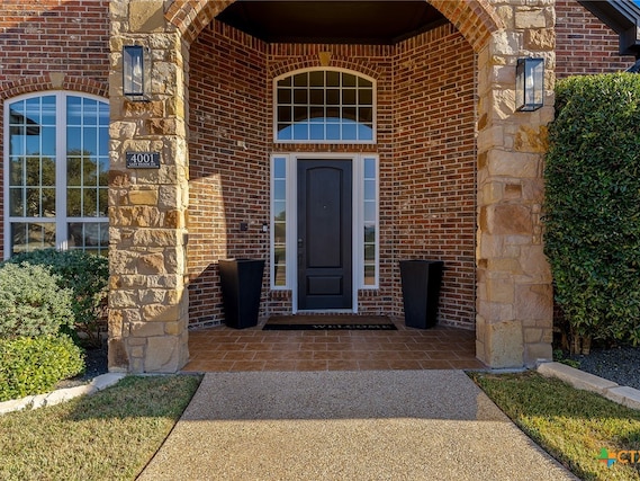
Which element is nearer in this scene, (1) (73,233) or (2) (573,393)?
(2) (573,393)

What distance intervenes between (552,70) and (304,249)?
3590mm

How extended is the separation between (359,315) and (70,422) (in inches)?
143

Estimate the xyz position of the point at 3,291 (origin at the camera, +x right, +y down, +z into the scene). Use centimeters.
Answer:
(-251, 40, 317)

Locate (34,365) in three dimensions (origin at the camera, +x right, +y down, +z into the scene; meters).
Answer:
(-2.19, 0.96, 3.05)

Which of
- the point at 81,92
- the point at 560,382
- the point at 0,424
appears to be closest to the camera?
the point at 0,424

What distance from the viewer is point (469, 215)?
16.0 ft

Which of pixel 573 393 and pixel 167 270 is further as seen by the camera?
pixel 167 270

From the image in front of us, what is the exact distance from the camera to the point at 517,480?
1.98 m

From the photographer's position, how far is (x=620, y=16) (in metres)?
4.68

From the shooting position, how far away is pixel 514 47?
3.44 meters

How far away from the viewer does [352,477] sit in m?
2.03

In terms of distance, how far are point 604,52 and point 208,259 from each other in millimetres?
5653

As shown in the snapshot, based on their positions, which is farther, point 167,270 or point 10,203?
point 10,203

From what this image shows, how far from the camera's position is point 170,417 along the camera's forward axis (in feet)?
8.68

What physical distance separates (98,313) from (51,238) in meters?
1.40

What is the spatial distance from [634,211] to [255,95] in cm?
456

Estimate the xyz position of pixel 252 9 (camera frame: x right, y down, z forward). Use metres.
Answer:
(-0.83, -2.86, 4.84)

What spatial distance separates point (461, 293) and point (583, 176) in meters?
2.15

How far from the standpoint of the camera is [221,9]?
11.6 feet

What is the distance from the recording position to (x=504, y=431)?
2416 mm

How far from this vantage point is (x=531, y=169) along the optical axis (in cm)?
343

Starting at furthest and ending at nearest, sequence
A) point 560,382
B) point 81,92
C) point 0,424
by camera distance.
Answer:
1. point 81,92
2. point 560,382
3. point 0,424
